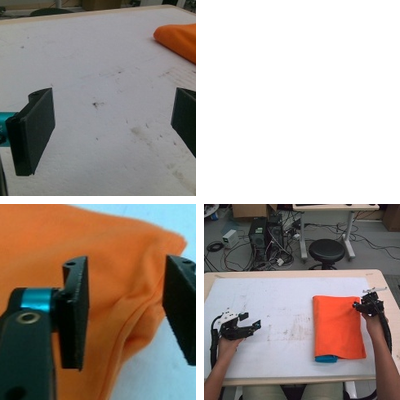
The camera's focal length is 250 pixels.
Measured from the camera, the spot at (45, 233) is 17.5 cm away.
The vector from the spot at (4, 242) to the spot at (134, 235) has a length of 8.8 cm.
The spot at (111, 222) has a depth from the camera of 17.7 cm.
Between the spot at (75, 349) and the spot at (154, 348), the greater distance from the camera belongs to the spot at (154, 348).
The spot at (177, 356) appears at a camera distance of 15.0 cm.
